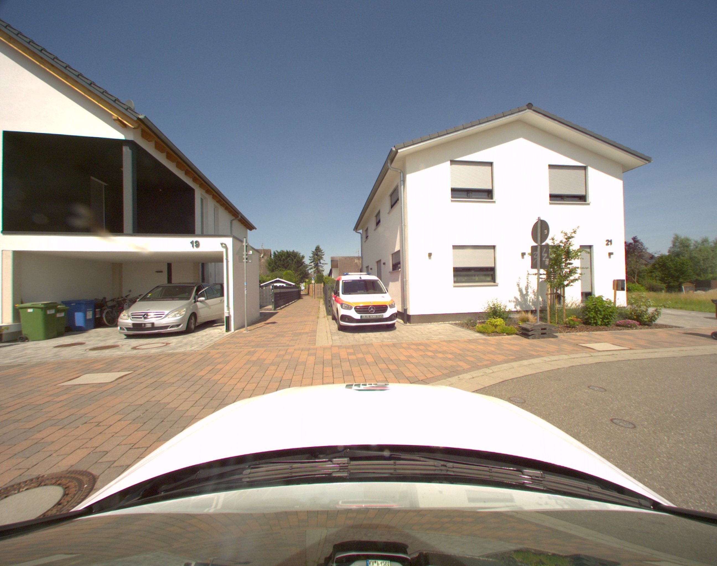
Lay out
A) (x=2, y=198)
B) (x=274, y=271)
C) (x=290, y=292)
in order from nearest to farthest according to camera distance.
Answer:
(x=2, y=198) → (x=290, y=292) → (x=274, y=271)

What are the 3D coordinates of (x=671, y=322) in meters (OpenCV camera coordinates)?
(9.60, 1.26, 8.38)

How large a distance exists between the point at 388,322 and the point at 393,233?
4761 mm

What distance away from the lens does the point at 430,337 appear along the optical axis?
6.88 metres

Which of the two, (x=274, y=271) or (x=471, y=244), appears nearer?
(x=471, y=244)

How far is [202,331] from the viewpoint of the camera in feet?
27.7

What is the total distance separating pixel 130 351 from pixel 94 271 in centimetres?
746

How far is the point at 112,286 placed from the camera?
11518 millimetres

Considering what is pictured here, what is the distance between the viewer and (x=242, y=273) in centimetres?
978

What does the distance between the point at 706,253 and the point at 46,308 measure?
74357 millimetres

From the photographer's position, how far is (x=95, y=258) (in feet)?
32.6

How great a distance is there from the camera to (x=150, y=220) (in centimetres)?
1201

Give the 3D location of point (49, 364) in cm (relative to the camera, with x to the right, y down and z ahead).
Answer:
(-610, 159, 520)

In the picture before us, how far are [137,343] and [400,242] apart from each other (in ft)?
28.0

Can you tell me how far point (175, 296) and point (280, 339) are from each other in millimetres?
5501

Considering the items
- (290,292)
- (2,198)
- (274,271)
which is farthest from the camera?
(274,271)

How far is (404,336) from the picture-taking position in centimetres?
706

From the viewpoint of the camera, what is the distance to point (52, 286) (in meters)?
8.92

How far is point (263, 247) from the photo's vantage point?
55.9 m

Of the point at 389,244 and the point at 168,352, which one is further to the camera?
the point at 389,244

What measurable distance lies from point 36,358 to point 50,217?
5.98m

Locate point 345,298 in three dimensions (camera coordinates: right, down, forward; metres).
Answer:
(-0.54, 0.52, 8.06)

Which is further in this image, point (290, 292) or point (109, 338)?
point (290, 292)
